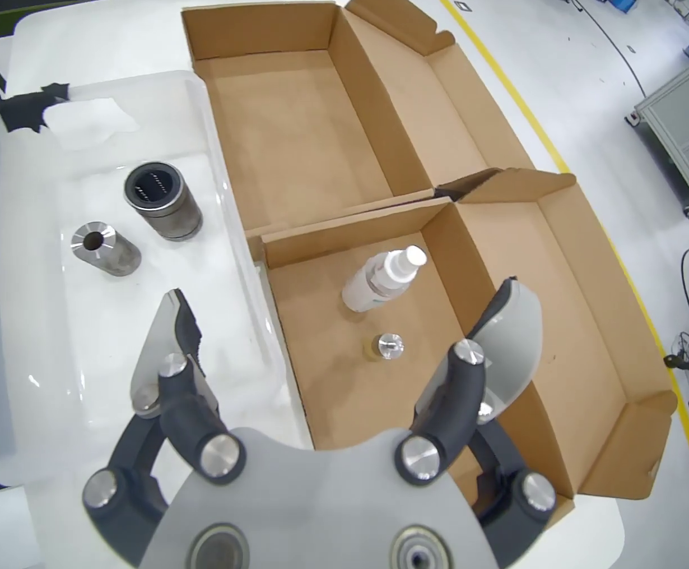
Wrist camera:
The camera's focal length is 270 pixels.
the point at 546,110 observed depth: 148.9 cm
nearer to lens (the point at 297,405 / the point at 305,1): the point at 297,405
the point at 222,9 compared to the point at 502,24, nearer: the point at 222,9
the point at 159,215 depth: 22.7 cm
distance from camera to the point at 400,192: 33.7 cm
